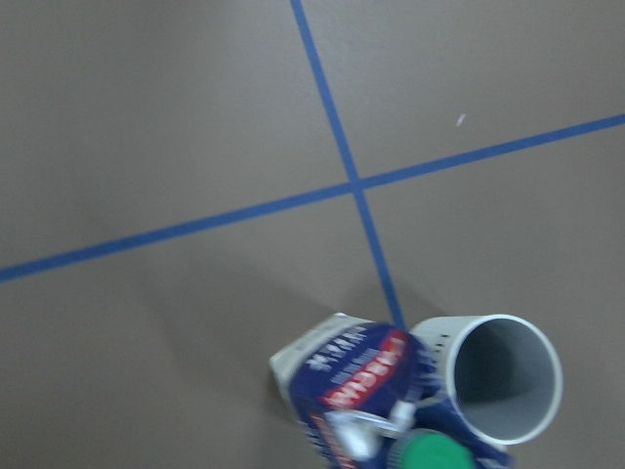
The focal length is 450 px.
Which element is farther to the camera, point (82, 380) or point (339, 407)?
point (82, 380)

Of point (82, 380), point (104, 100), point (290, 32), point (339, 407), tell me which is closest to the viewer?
point (339, 407)

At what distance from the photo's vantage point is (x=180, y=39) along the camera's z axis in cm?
39.7

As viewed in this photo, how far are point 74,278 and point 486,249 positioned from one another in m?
0.350

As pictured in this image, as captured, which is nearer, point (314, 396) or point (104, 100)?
point (314, 396)

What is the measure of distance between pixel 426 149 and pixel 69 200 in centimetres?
30.8

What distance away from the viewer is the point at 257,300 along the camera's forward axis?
375mm

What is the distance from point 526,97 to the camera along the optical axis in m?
0.444

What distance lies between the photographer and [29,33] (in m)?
0.377

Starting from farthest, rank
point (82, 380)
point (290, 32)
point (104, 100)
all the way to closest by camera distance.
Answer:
point (290, 32) → point (104, 100) → point (82, 380)

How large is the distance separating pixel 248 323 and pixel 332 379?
0.148 meters

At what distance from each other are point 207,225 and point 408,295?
0.182 meters

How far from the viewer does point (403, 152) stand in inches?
16.32

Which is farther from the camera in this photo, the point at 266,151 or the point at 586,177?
the point at 586,177

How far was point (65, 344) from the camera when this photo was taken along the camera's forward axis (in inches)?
13.70

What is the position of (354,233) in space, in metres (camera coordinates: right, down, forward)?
(0.037, -0.004, 0.396)

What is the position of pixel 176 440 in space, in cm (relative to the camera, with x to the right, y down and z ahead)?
(-10.5, 15.7, 35.0)

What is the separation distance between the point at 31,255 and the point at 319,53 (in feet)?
0.974

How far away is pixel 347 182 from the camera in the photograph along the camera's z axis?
402 mm

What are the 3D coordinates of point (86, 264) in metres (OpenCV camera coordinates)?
(-0.179, 0.021, 0.358)

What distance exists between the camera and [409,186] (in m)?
0.411

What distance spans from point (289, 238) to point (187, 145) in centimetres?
11.7

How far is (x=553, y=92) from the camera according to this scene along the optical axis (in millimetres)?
449
